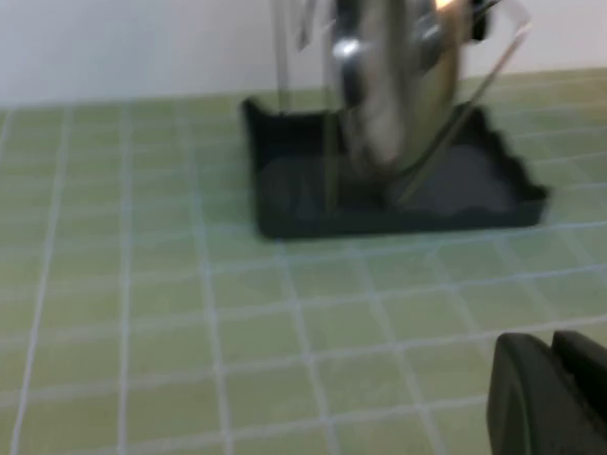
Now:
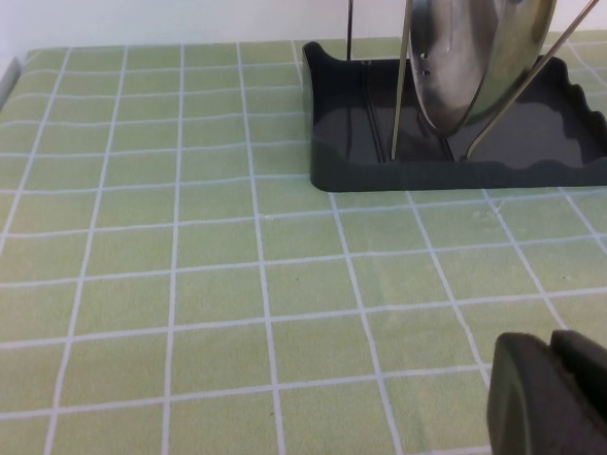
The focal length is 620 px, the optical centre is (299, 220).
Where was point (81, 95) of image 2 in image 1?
[25, 153]
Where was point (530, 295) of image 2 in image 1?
[464, 336]
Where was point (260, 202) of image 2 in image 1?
[207, 255]
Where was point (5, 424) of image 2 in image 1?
out of view
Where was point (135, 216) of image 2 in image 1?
[84, 274]
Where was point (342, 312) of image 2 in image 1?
[290, 360]
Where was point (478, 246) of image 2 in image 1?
[415, 289]
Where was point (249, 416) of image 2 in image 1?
out of view
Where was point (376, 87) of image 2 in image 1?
[315, 138]
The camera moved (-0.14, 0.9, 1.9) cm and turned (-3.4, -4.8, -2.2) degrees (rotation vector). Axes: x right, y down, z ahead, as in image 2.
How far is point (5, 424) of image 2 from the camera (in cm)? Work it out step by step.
In image 1: out of view, so can't triangulate
Depth ≈ 29.0 cm
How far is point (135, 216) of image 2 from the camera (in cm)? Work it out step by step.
In image 1: (84, 274)
Lens distortion: small
Corrected for the turn = (84, 274) rotated by (3.4, 4.8, 2.2) degrees = (140, 229)
Shift in y = 229 − 216 = 13 px
Pixels from centre = 229 − 220 = 9 px
Depth = (focal length × move down − pixels from centre × move ahead) ÷ shift = (620 × 0.9 − 9 × 1.9) ÷ 13 = (558 − 17.1) ÷ 13 = 540.9 ÷ 13 = 41.6 cm
